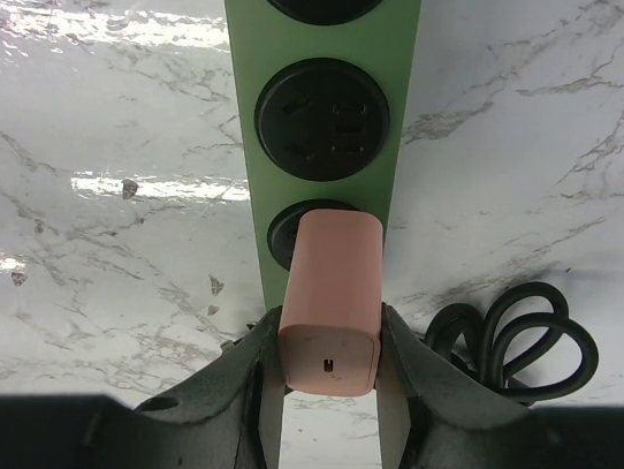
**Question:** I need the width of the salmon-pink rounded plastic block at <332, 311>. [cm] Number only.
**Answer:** 2.6

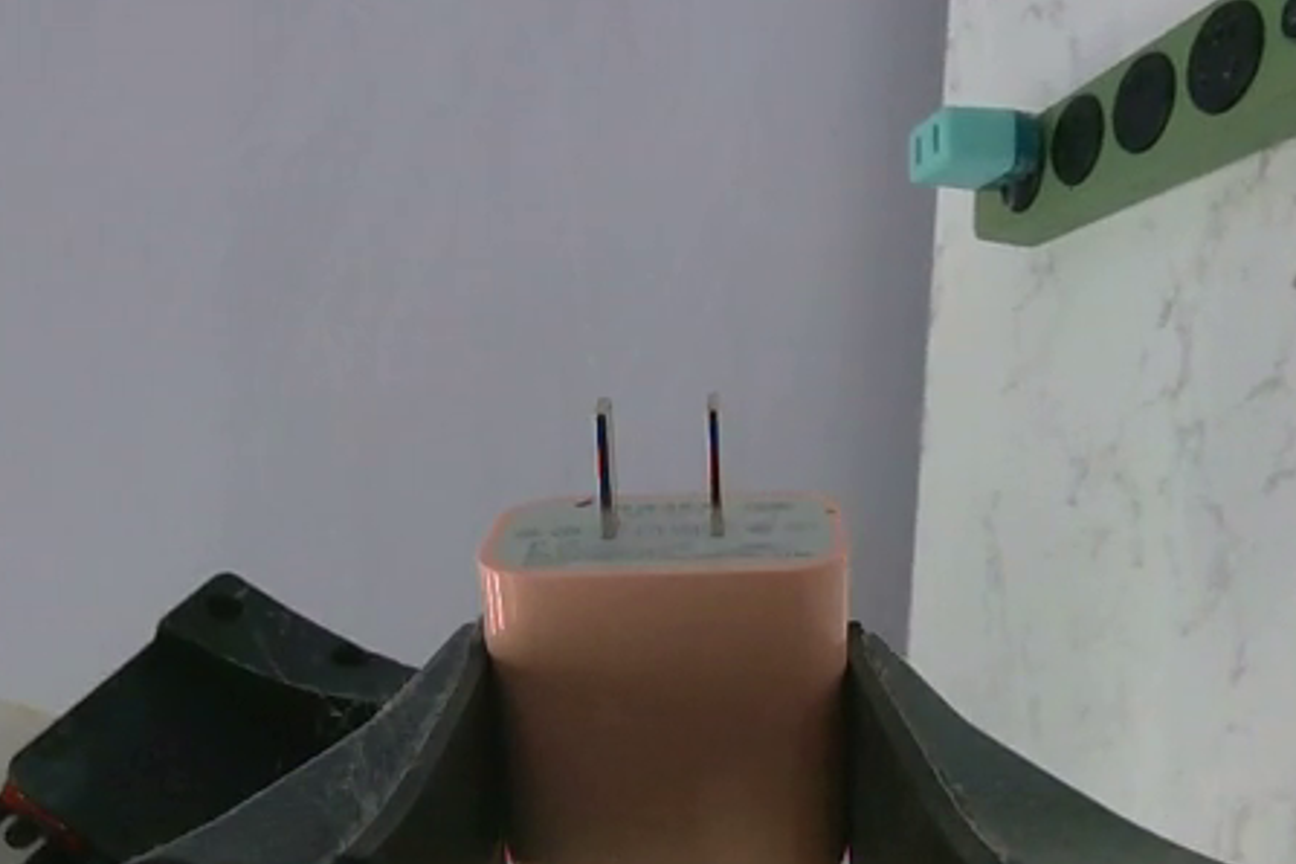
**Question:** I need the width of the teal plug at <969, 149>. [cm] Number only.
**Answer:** 3.5

